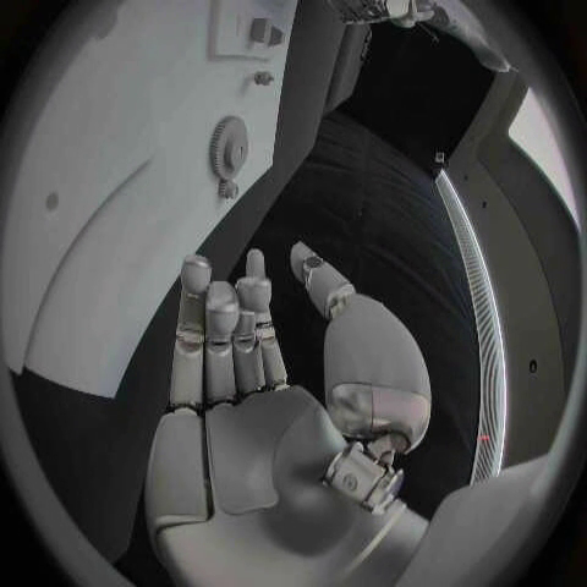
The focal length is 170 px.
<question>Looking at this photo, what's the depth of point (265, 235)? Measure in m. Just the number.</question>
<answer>0.871</answer>
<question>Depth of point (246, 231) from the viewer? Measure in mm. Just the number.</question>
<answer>340</answer>
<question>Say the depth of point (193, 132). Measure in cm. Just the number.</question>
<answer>10.4</answer>
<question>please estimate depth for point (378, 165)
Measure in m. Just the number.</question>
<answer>1.332</answer>
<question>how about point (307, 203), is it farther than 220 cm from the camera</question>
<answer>no</answer>
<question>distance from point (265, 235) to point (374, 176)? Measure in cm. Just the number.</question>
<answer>113.9</answer>
